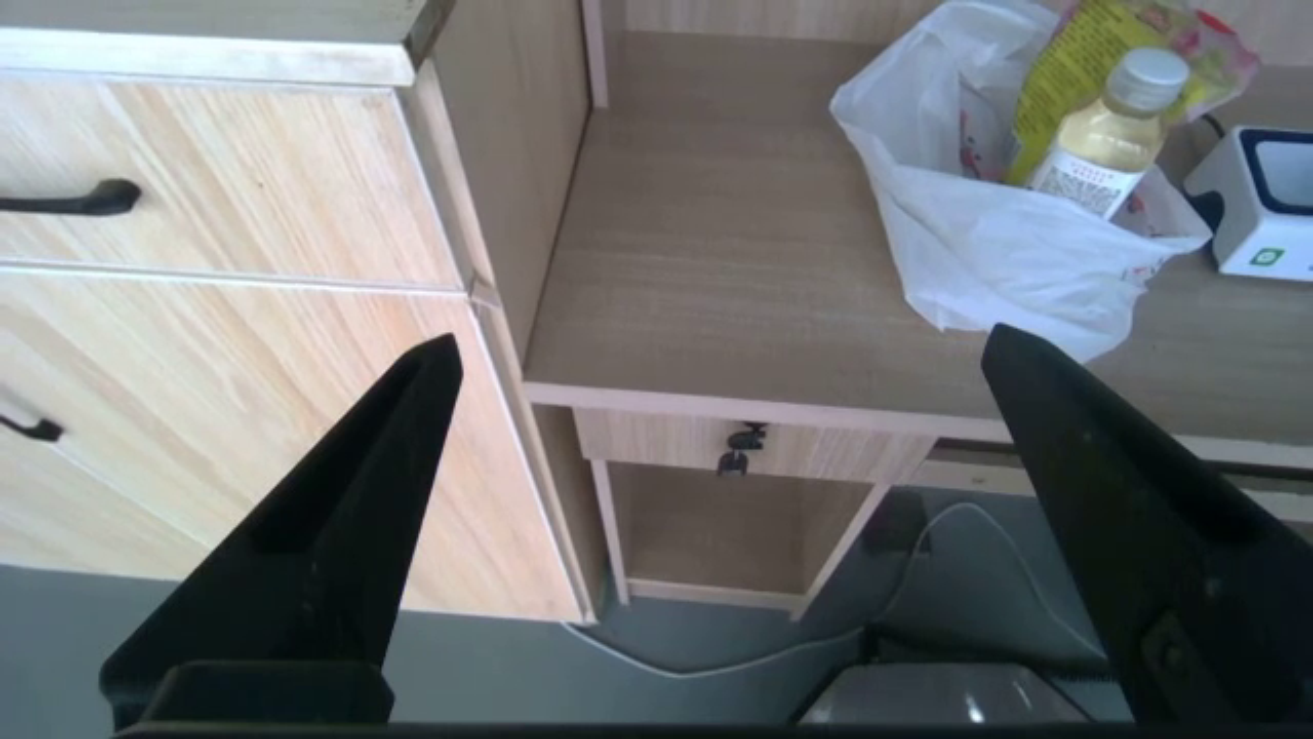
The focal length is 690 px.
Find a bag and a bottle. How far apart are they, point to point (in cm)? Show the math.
Bag: at (1014, 259), depth ≈ 46.5 cm
Bottle: at (1110, 140), depth ≈ 43.6 cm
Gap across the image ≈ 8.6 cm
Depth gap = 46.5 - 43.6 = 2.9 cm
Total distance = √(gap across the image² + depth gap²) = √(8.6² + 2.9²) = 9.1 cm
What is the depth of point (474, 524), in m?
0.707
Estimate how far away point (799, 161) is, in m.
0.631
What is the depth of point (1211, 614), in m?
0.077
